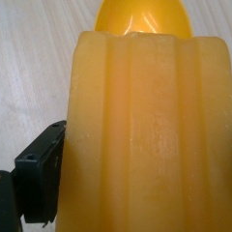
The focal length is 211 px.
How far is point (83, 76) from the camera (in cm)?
8.3
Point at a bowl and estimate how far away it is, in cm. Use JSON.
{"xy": [143, 18], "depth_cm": 17.0}
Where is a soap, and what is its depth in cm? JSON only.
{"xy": [151, 135], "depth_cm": 7.7}
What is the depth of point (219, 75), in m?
0.085
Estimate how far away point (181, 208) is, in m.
0.073
